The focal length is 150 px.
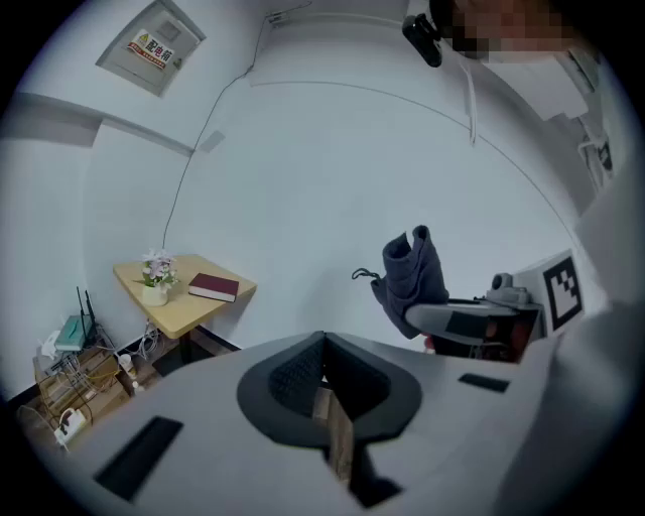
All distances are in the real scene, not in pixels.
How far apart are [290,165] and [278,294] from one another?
0.80m

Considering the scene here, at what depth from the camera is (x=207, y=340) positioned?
3.693 feet

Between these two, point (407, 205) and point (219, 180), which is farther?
point (219, 180)

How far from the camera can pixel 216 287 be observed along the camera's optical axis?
655mm

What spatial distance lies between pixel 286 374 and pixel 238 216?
1.05 m

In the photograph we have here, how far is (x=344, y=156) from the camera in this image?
77.2 centimetres

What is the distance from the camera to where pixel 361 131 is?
0.73 m

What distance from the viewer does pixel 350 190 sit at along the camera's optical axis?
79.7cm

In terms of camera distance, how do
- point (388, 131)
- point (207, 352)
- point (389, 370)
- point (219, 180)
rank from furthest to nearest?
1. point (207, 352)
2. point (219, 180)
3. point (388, 131)
4. point (389, 370)

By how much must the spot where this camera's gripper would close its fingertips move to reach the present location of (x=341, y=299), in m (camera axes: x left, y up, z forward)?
(-0.102, -0.202, 0.785)

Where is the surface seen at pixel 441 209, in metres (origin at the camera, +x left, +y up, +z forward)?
(-0.699, 0.287, 0.738)

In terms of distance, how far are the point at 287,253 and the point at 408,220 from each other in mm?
727

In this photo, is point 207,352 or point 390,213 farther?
point 207,352

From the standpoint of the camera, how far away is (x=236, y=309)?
3.287 ft

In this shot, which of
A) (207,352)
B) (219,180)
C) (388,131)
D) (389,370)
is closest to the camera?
(389,370)

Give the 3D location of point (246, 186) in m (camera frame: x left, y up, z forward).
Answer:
(0.493, 0.457, 0.868)

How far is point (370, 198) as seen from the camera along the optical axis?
0.79 metres

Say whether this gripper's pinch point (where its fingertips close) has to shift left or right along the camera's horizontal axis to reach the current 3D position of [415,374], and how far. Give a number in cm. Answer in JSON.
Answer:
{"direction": "right", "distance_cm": 2.8}

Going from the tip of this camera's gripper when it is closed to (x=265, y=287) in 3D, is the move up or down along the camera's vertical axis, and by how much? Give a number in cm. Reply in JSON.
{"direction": "down", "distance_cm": 14.2}

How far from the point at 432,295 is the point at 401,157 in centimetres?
93.2

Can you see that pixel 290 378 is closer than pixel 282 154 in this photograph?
Yes

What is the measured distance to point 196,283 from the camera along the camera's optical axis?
0.60 metres

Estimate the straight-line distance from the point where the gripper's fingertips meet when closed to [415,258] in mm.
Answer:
85

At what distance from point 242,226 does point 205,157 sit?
0.69 metres

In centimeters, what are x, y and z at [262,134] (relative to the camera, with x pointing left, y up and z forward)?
(40.0, 81.8, 80.5)

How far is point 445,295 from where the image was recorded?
0.12 metres

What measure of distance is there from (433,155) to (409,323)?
105.9 cm
